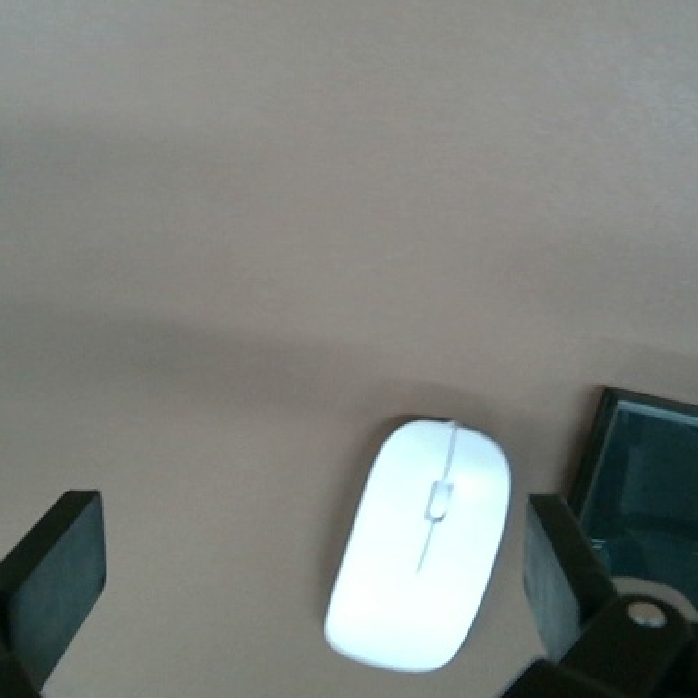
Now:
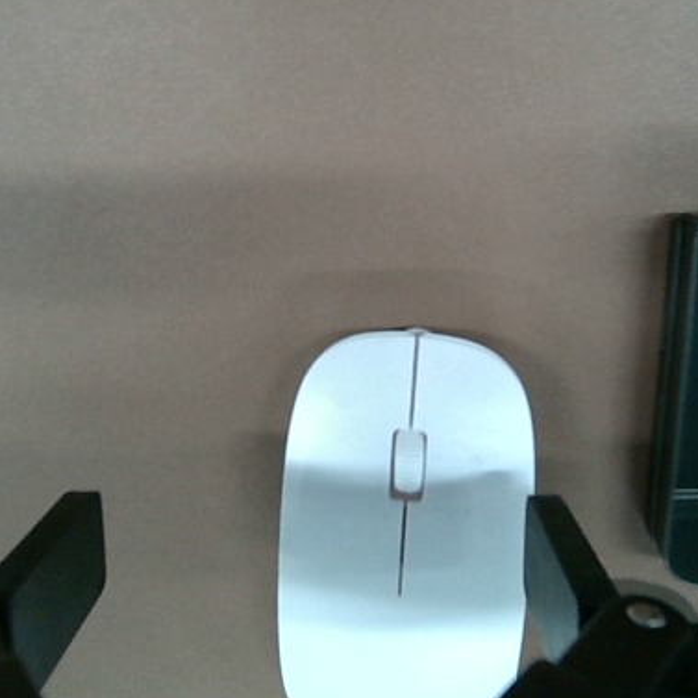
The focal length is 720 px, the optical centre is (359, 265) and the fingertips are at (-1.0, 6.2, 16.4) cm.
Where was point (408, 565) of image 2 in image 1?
[425, 559]
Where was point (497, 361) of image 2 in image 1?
[496, 450]
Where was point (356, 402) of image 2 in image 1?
[413, 460]
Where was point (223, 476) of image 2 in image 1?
[311, 494]
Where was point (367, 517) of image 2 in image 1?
[408, 528]
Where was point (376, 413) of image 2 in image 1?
[425, 468]
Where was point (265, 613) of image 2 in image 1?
[321, 589]
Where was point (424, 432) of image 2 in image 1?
[452, 484]
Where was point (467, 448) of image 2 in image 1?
[473, 497]
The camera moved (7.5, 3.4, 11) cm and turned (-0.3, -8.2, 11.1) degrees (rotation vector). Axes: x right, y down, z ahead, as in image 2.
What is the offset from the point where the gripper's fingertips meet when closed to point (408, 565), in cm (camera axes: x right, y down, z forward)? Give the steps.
Same point in image 1: (425, 559)
Lens distortion: small
With the camera's turn undone = (425, 559) rotated by (0.3, 8.2, -11.1) degrees = (587, 534)
Parallax in x = 587 - 408 = 179 px
Pixels from centre = 587 - 359 = 228 px
Depth = (focal length * move right - pixels from centre * move ahead) / parallax = (720 * 7.5 - 228 * 11) / 179 = (5400 - 2508) / 179 = 2892 / 179 = 16.2 cm
Right of the camera = (x - centre x) * depth / focal length = (408 - 359) * 16.2 / 720 = 1.1 cm
Down from the camera = (y - centre y) * depth / focal length = (565 - 265) * 16.2 / 720 = 6.8 cm
Offset = (right, down, depth) - fingertips = (1.1, 6.8, 16.2) - (-1.0, 6.2, 16.4) = (2.1, 0.6, -0.2) cm
Is that point where the fingertips would close? maybe
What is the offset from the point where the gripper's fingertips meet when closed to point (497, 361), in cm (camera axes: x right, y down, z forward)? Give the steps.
Same point in image 1: (496, 450)
Lens distortion: small
With the camera's turn undone = (496, 450) rotated by (0.3, 8.2, -11.1) degrees = (640, 412)
Parallax in x = 640 - 497 = 143 px
Pixels from centre = 640 - 359 = 281 px
Depth = (focal length * move right - pixels from centre * move ahead) / parallax = (720 * 7.5 - 281 * 11) / 143 = (5400 - 3091) / 143 = 2309 / 143 = 16.1 cm
Right of the camera = (x - centre x) * depth / focal length = (497 - 359) * 16.1 / 720 = 3.1 cm
Down from the camera = (y - centre y) * depth / focal length = (361 - 265) * 16.1 / 720 = 2.1 cm
Offset = (right, down, depth) - fingertips = (3.1, 2.1, 16.1) - (-1.0, 6.2, 16.4) = (4.1, -4.1, -0.3) cm
Is that point where the fingertips would close? no
